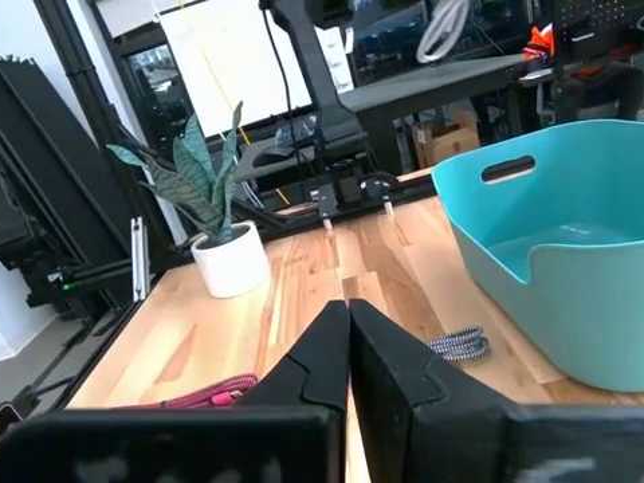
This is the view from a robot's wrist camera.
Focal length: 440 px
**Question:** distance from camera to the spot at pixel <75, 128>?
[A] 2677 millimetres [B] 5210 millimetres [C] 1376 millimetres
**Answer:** A

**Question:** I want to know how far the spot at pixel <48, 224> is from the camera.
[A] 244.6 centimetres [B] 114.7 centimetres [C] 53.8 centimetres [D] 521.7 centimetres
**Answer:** A

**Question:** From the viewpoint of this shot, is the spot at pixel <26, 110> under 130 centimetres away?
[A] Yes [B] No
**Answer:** B

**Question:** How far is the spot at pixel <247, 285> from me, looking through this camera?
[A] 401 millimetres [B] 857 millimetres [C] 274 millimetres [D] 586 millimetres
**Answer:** D

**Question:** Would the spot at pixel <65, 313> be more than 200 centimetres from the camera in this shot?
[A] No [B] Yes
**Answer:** B

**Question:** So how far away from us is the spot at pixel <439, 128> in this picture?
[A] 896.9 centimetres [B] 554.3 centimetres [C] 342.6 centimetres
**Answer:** C

